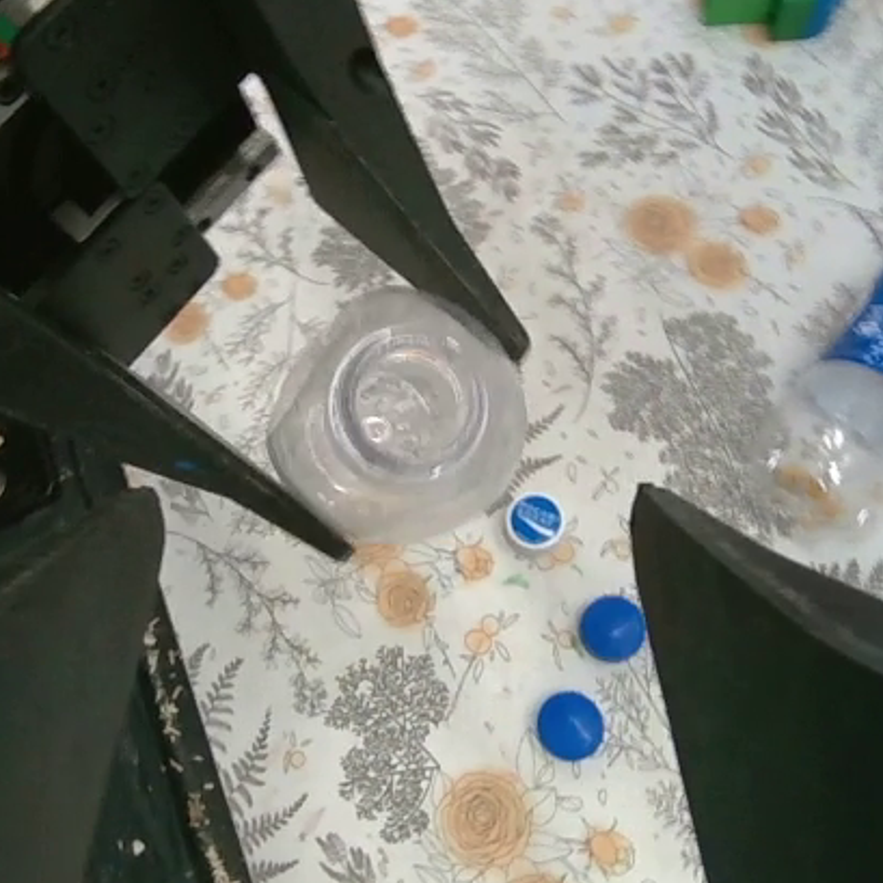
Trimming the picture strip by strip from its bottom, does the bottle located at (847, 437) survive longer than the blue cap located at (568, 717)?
Yes
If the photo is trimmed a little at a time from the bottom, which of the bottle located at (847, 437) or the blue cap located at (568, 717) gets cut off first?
The blue cap
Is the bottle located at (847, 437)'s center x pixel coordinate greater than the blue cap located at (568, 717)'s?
Yes
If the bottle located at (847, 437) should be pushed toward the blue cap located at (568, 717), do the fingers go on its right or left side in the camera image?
Right
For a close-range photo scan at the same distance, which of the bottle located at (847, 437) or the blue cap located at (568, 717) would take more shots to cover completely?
The bottle
